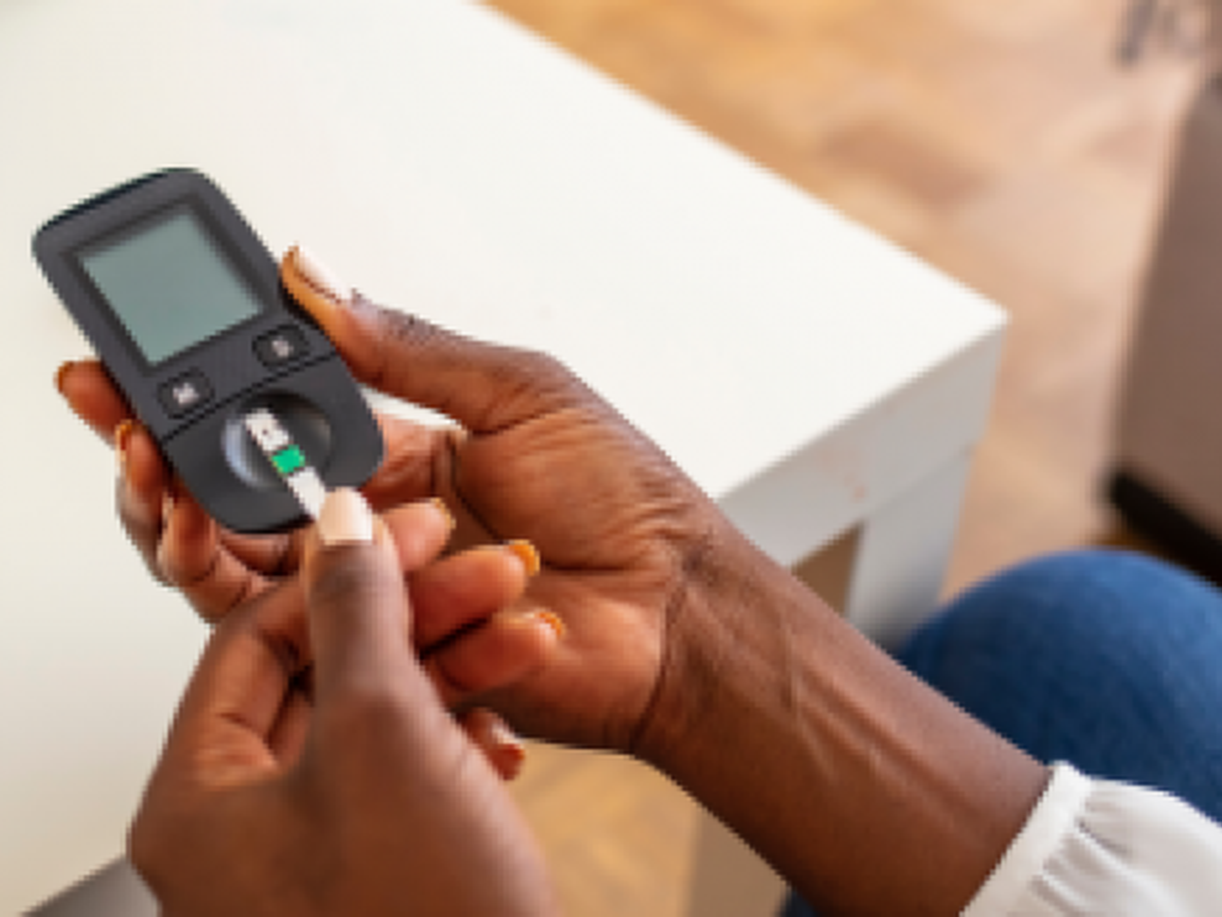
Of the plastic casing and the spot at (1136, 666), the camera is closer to the plastic casing.
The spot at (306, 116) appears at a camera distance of 0.662 meters.
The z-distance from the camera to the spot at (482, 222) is 0.633 meters.
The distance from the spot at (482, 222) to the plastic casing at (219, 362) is 0.110 meters.
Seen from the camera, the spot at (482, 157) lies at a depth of 0.653 meters.
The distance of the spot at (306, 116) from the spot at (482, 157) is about 0.054 meters.
